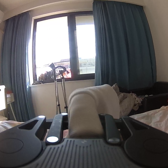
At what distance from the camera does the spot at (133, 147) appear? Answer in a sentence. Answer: Seen from the camera, the spot at (133, 147) lies at a depth of 4.6 centimetres.
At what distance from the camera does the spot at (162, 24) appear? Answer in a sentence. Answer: Seen from the camera, the spot at (162, 24) lies at a depth of 117.7 centimetres.
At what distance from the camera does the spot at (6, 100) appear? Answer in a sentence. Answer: Seen from the camera, the spot at (6, 100) lies at a depth of 120.7 centimetres.
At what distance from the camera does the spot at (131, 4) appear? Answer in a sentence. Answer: Seen from the camera, the spot at (131, 4) lies at a depth of 156.7 centimetres.
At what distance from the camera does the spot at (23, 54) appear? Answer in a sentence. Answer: Seen from the camera, the spot at (23, 54) lies at a depth of 162.4 centimetres.
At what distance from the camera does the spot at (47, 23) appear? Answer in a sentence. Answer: Seen from the camera, the spot at (47, 23) lies at a depth of 186.1 centimetres.
